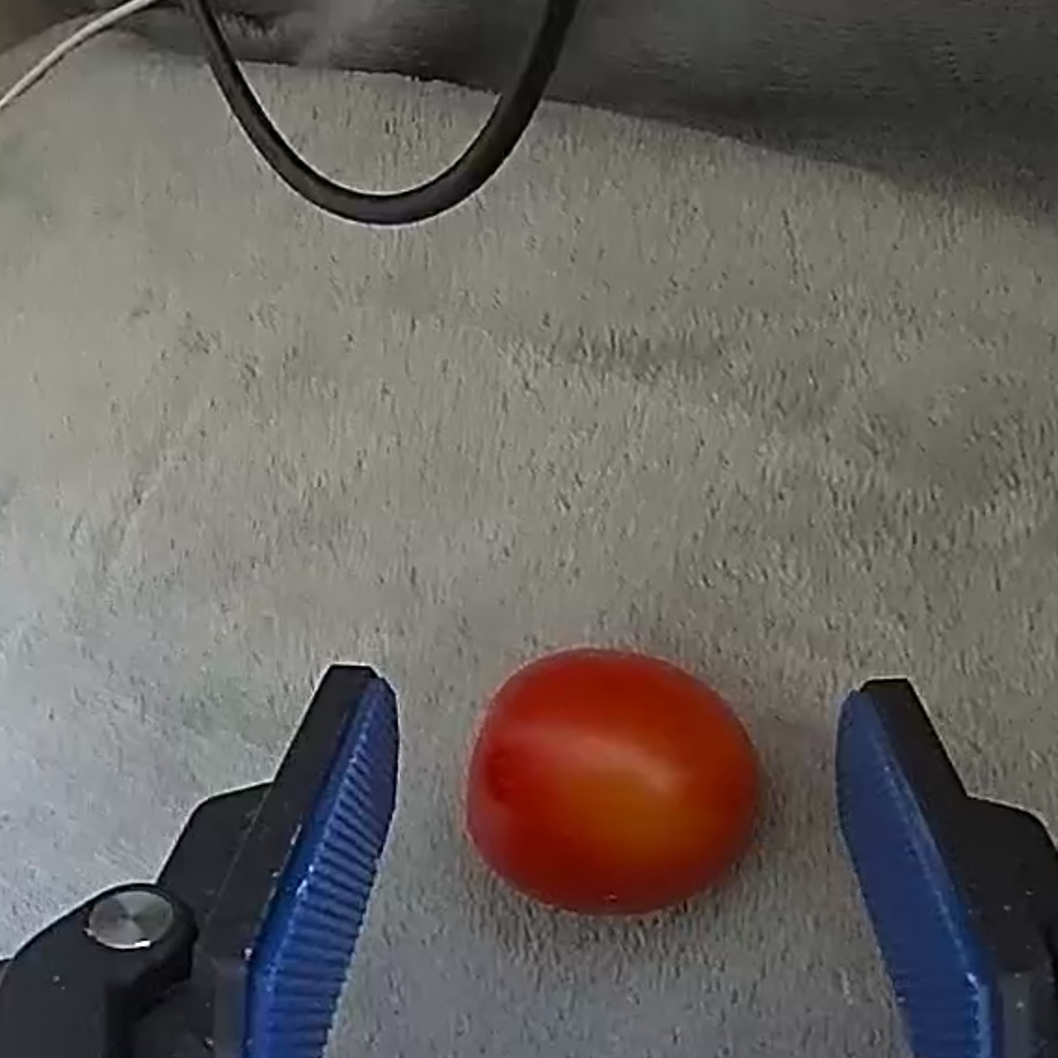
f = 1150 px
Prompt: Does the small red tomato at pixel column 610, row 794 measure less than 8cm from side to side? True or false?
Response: true

